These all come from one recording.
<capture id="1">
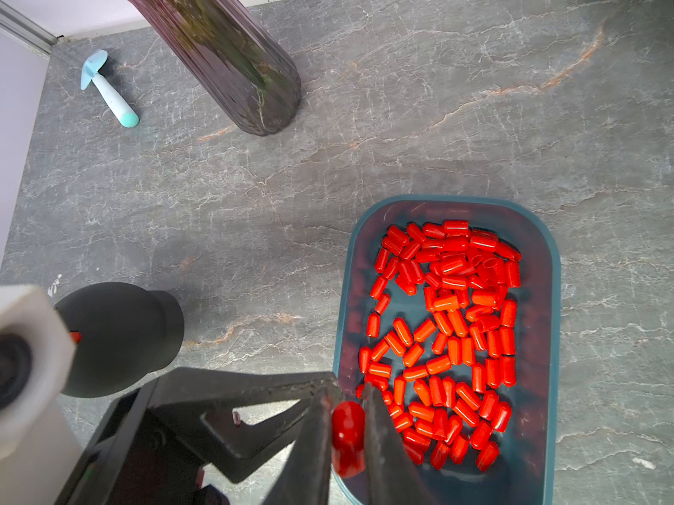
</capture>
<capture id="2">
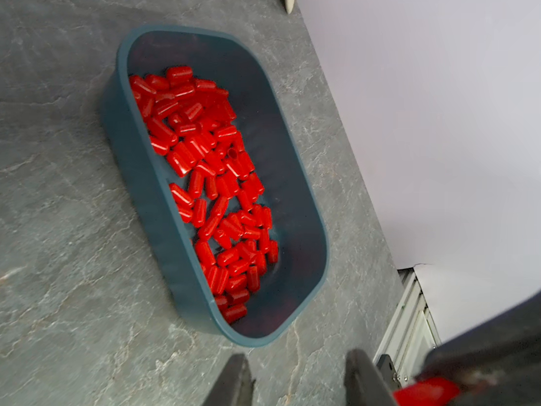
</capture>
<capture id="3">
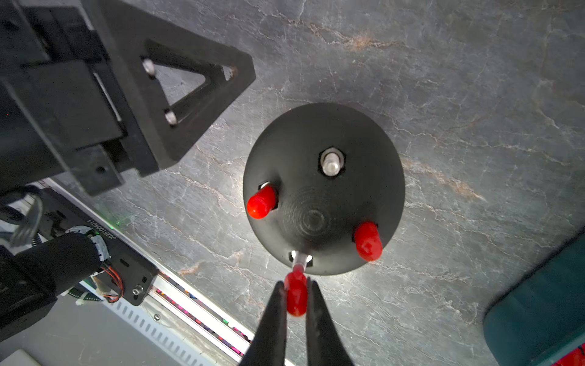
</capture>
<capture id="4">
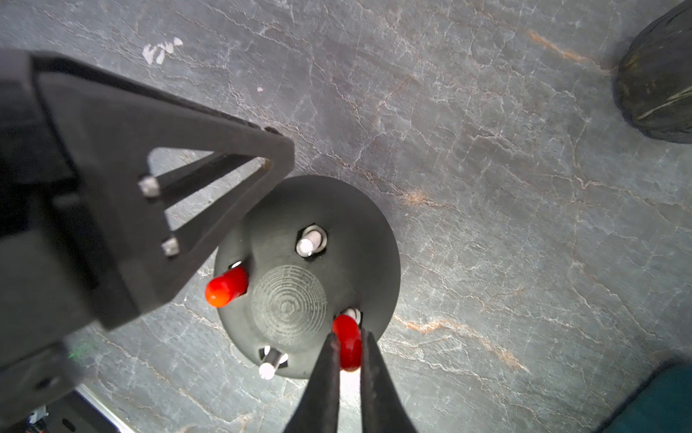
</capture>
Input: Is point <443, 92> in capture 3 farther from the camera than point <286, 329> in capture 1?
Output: no
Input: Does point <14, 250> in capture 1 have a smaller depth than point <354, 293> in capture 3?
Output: no
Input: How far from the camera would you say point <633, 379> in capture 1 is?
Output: 9.2 inches
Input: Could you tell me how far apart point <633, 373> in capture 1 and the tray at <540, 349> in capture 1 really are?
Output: 3.8 inches
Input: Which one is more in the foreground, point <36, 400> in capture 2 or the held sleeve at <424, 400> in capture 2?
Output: the held sleeve at <424, 400> in capture 2
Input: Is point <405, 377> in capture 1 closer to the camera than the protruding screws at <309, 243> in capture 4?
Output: no
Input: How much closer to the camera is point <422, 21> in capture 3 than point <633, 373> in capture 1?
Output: 2.2 inches
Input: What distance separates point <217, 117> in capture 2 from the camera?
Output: 13.6 inches
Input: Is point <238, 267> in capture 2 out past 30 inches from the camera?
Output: no
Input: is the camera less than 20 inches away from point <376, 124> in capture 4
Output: yes
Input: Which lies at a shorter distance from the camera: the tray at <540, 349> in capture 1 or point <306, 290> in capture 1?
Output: the tray at <540, 349> in capture 1
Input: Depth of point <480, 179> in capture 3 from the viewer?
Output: 7.7 inches
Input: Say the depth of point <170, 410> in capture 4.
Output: 9.7 inches
